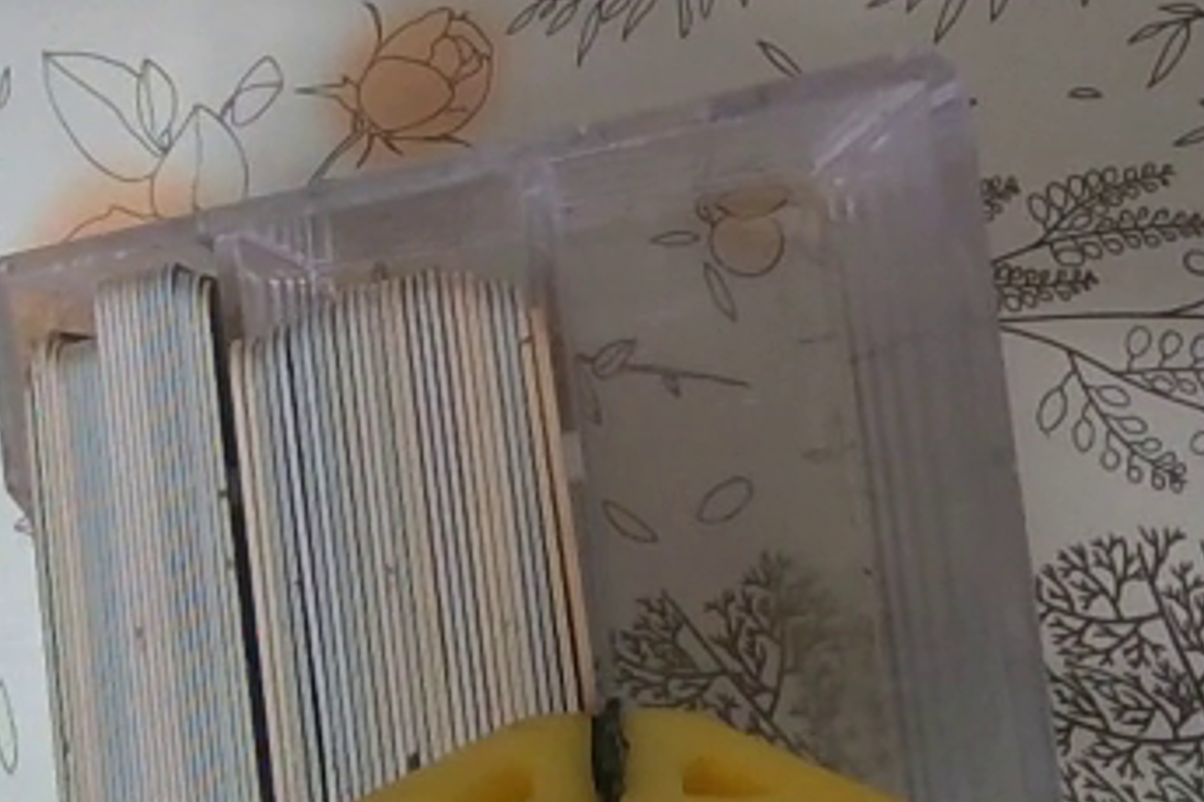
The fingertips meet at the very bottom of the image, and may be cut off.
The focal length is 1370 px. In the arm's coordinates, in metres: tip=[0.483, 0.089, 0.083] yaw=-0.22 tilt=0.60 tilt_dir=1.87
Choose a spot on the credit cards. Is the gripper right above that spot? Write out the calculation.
Credit cards: at (337, 583)
Where the gripper would land: (789, 612)
Offset right in the picture ≈ -0.025 m
Offset up in the picture ≈ 0.011 m
Picture right, in the arm's axes = (cos(yaw), sin(yaw)) = (cos(-0.22), sin(-0.22)) = (0.976, -0.218)
Picture up, in the arm's axes = (-sin(yaw), cos(yaw)) = (0.218, 0.976)
Move = offset right × picture right + offset up × picture up = -0.025 × (0.976, -0.218) + 0.011 × (0.218, 0.976) = (-0.022, 0.016) m
Target = tip + move = (0.483, 0.089) + (-0.022, 0.016) = (0.461, 0.105) m
Distance to move = √((-0.022)² + 0.016²) = 0.027 m
Lined up (within 0.02 m)? 0.027 ≥ 0.02, so no
